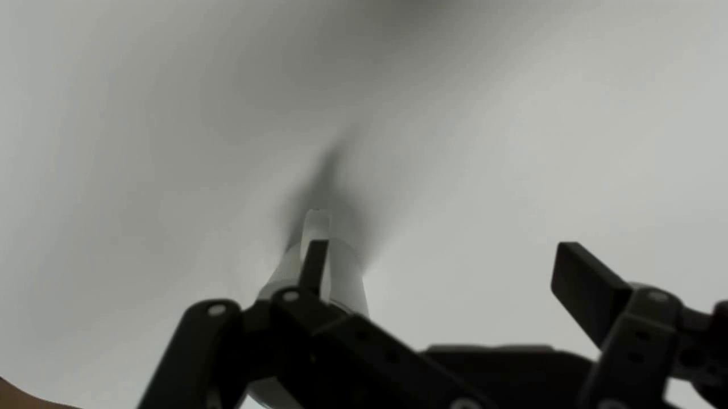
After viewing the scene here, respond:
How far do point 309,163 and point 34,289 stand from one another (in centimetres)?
26.4

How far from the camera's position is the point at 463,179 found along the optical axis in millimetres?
342

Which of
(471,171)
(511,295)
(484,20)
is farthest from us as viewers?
(511,295)

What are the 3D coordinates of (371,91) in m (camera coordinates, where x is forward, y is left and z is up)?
(0.323, -0.004, 0.089)

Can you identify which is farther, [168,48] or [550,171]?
[550,171]

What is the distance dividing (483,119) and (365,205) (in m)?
0.12

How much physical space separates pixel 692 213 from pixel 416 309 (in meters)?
0.25

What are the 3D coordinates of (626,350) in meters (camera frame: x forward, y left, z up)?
(0.087, -0.054, -0.030)

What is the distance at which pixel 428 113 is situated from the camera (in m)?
0.33

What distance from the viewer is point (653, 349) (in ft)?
0.29

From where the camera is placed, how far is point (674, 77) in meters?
0.32

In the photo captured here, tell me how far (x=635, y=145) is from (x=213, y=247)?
1.172 feet

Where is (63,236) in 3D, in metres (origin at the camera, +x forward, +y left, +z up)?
(0.349, 0.252, -0.025)

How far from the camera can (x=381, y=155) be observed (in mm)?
336

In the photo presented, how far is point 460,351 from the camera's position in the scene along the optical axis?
0.312ft

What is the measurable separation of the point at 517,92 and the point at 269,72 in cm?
19.2

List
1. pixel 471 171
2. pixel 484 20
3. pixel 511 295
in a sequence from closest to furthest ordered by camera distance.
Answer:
pixel 484 20 < pixel 471 171 < pixel 511 295

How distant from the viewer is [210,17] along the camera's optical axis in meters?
0.31

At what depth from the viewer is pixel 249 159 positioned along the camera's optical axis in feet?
1.10

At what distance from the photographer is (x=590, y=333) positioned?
0.14 m

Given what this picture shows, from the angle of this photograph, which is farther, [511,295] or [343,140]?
[511,295]

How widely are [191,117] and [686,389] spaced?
51.3 centimetres

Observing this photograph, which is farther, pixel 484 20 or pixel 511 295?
pixel 511 295
